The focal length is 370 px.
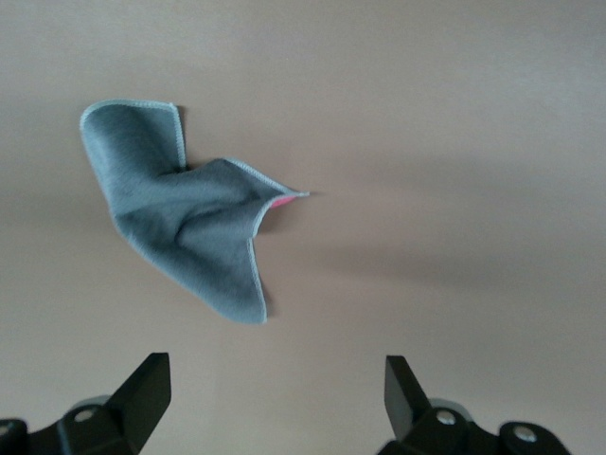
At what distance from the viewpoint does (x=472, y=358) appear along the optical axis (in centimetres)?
43.4

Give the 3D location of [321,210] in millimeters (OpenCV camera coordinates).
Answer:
(16, -18, 375)

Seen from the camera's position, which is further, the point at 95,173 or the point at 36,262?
the point at 36,262

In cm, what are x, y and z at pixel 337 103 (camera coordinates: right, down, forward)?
(3.0, -11.5, 33.7)

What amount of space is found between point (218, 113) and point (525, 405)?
1.644ft

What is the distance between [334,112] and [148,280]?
10.68 inches

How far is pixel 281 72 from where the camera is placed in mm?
328

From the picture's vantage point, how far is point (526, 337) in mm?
422

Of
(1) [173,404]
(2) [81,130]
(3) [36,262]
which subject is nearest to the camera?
(2) [81,130]

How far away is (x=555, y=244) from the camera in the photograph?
0.38 metres

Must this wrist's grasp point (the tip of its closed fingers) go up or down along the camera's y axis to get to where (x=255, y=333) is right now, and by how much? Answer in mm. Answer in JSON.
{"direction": "down", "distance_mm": 63}

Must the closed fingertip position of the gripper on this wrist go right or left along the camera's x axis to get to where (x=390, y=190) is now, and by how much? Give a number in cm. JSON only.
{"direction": "right", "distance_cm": 9.5}

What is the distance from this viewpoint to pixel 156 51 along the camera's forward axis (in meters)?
0.33

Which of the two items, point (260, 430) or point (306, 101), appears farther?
point (260, 430)

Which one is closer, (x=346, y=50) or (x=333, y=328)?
(x=346, y=50)

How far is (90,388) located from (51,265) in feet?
0.58

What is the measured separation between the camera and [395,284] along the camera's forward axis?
0.40m

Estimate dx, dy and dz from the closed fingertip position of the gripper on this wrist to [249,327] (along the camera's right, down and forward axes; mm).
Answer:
(-55, 55, 264)

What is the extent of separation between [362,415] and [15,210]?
468 mm

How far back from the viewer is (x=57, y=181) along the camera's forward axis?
1.216 ft

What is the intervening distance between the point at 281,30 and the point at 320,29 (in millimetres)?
34

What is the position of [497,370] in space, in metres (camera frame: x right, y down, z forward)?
(0.232, 0.171, 0.439)

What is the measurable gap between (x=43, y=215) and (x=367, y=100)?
35.4cm

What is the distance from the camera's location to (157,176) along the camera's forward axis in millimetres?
312

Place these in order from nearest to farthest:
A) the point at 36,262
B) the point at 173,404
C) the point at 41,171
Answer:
1. the point at 41,171
2. the point at 36,262
3. the point at 173,404

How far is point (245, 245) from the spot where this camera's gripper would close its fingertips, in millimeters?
227

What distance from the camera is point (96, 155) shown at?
0.32m
